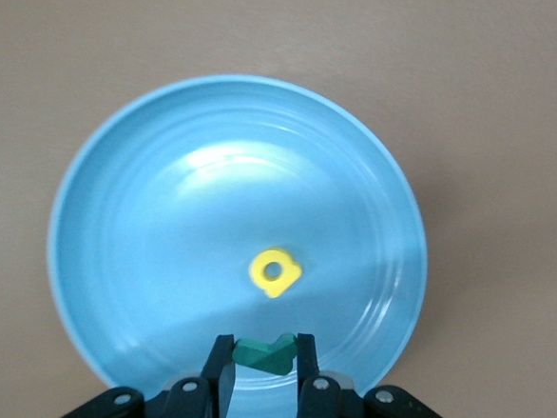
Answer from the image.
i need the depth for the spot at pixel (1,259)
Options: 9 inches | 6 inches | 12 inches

9 inches

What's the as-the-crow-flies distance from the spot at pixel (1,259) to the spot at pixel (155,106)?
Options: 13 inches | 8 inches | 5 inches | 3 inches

5 inches

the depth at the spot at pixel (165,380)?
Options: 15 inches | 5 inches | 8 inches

8 inches

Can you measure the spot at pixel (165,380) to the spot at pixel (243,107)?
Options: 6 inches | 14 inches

6 inches

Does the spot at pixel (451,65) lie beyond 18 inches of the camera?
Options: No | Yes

No

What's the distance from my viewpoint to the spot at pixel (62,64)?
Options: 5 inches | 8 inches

8 inches

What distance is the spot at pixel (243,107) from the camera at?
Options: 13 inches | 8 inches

8 inches

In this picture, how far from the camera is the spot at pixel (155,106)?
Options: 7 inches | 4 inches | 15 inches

7 inches

